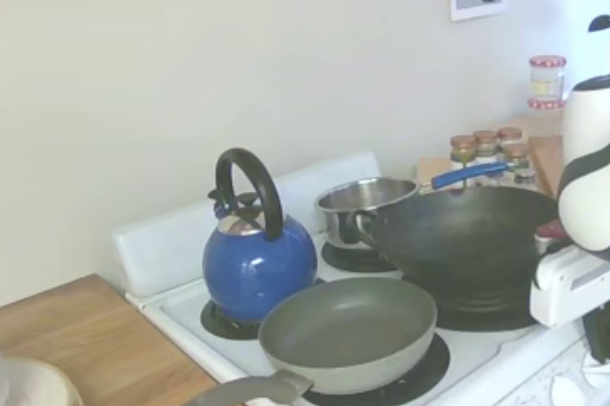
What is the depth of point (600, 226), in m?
0.547
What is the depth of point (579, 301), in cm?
71.4
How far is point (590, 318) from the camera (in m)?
0.766
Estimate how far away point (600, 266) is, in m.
0.719
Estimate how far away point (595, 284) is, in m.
0.720
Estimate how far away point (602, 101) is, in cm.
62.7
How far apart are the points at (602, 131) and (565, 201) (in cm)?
10.6
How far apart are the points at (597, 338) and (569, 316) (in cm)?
8.9
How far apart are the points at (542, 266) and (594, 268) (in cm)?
6.8
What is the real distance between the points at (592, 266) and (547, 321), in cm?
7.7
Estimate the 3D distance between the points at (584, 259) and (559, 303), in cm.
5.3
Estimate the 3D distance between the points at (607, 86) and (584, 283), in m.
0.214
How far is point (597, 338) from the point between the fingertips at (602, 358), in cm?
4.3
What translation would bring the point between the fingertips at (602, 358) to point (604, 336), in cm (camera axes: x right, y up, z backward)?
-0.9, 3.3, 3.2
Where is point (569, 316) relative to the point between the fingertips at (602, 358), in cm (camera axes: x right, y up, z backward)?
-6.7, 6.6, 9.0
